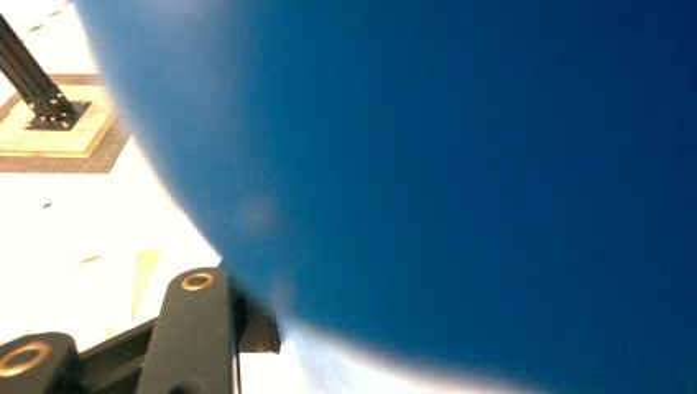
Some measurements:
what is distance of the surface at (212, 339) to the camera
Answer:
61 mm
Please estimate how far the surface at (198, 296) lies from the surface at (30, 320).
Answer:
258 mm
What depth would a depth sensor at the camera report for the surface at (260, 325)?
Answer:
81 mm
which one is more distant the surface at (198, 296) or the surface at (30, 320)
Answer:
the surface at (30, 320)
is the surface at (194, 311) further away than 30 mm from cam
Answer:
yes
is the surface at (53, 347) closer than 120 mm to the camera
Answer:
yes
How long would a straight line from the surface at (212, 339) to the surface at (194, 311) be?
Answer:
10 mm
